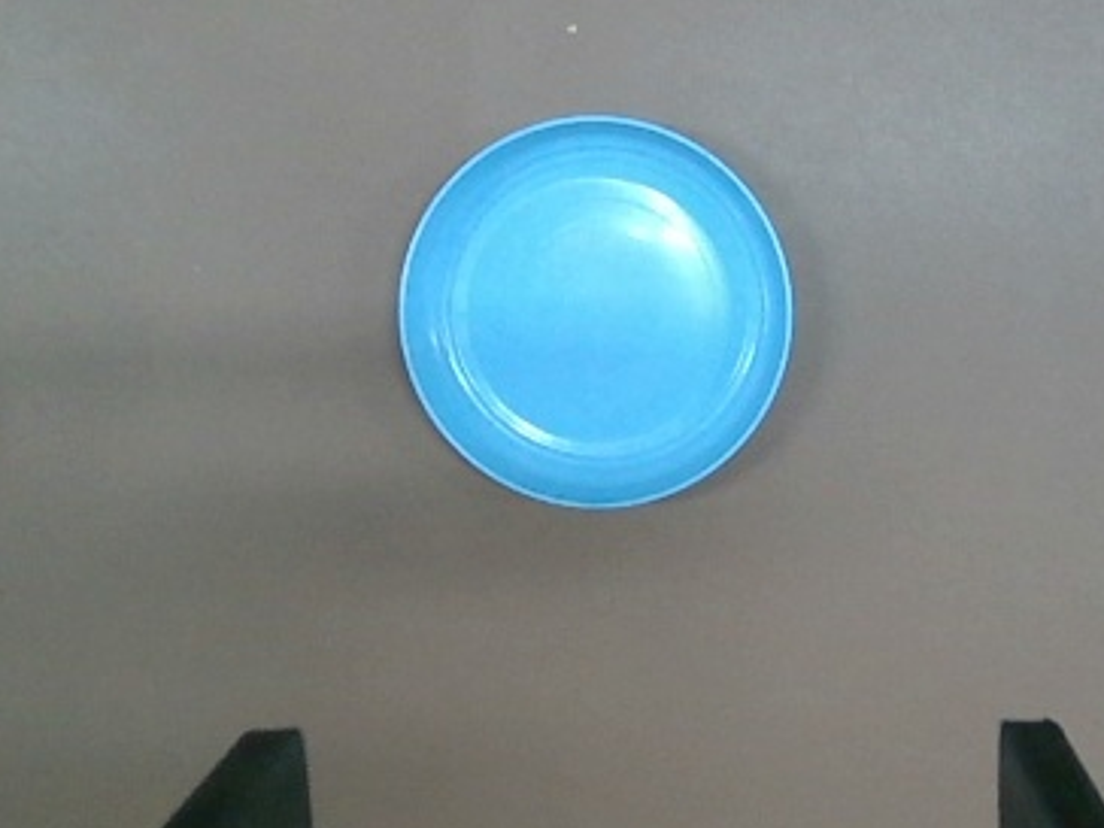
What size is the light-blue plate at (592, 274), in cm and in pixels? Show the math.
Real span ≈ 19.8 cm
Edge pixels: (595, 116), (595, 508)
Apparent span = 508 - 116 = 392 px
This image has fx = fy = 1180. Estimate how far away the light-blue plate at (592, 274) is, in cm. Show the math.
Depth = focal length × real span / apparent span = 1180 × 19.8 / 392 = 59.6 cm
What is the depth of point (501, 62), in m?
0.599
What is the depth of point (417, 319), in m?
0.592
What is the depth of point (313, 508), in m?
0.618
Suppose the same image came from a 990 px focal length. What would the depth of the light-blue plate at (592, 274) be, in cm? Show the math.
Depth = focal length × real span / apparent span = 990 × 19.8 / 392 = 50.0 cm
